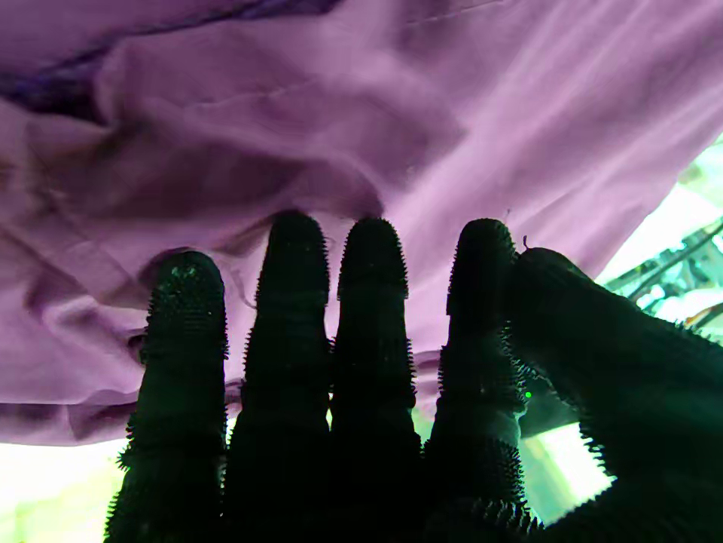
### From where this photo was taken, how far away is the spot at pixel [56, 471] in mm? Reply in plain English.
I'd estimate 262 mm.

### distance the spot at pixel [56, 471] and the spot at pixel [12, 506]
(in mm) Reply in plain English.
Roughly 73 mm in a straight line.

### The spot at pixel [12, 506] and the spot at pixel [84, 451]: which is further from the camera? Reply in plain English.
The spot at pixel [12, 506] is further.

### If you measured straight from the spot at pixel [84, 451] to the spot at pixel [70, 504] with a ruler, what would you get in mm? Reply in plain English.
Looks like 185 mm.

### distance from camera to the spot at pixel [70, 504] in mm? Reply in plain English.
Estimated at 372 mm.

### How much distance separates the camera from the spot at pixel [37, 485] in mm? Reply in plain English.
Depth: 270 mm.

